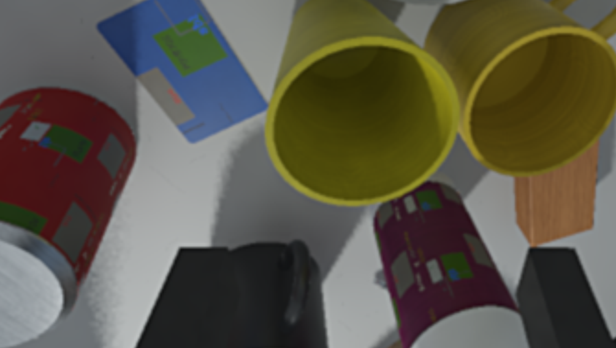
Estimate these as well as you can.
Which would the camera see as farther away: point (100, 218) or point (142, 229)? point (142, 229)
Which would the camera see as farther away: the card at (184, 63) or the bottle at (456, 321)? the card
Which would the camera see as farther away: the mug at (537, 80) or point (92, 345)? point (92, 345)
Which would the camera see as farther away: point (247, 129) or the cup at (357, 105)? point (247, 129)
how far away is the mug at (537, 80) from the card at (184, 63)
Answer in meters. 0.218m
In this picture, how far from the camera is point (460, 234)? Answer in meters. 0.280m
